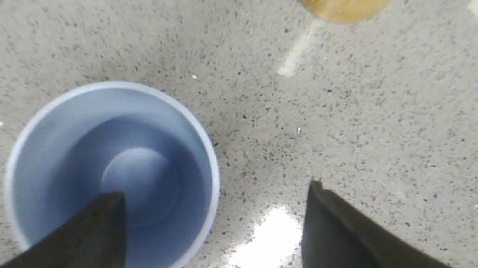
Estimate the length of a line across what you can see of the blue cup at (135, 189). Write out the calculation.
Actual size ≈ 7.7 cm
Edge pixels: (19, 137), (211, 224)
Size in the image = sqrt((211 - 19)^2 + (224 - 137)^2) = 211 px
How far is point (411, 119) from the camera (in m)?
0.277
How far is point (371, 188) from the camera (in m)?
0.266
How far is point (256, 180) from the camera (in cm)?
26.0
